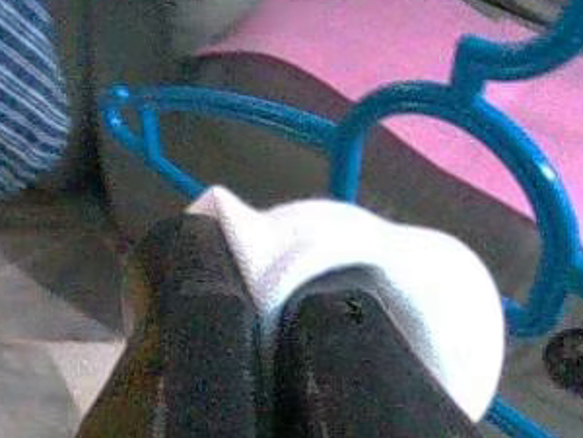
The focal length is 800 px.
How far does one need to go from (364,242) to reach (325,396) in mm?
25

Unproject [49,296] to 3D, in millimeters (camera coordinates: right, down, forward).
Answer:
(-313, 101, 978)

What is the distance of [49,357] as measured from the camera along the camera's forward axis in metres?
0.91

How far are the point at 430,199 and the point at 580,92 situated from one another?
27.5cm

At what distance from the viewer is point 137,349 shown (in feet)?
0.22

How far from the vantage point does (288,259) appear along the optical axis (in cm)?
8.1

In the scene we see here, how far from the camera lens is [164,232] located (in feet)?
0.27

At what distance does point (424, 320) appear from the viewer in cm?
9.0

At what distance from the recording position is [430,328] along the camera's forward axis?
0.09 metres

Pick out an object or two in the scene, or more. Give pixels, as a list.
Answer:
- cloth (377, 283)

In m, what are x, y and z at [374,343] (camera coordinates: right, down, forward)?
(0.007, 0.011, 0.071)

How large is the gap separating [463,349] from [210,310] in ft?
0.12

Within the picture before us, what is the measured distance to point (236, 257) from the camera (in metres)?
0.08

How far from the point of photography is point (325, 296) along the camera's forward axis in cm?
7.5
